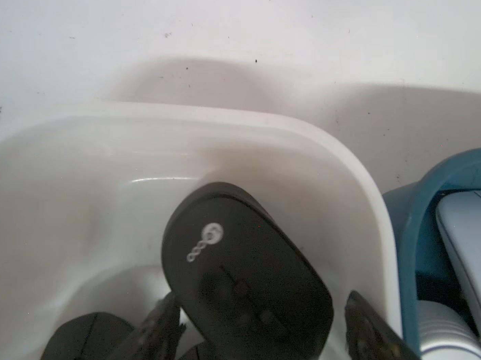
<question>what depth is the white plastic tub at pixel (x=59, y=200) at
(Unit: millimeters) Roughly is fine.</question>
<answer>115 millimetres.</answer>
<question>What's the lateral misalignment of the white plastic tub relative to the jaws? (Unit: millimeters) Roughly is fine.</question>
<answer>Left by 102 millimetres.</answer>
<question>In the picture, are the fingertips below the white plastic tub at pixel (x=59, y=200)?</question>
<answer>Yes.</answer>
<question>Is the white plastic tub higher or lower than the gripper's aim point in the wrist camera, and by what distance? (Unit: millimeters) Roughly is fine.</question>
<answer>Up by 24 millimetres.</answer>
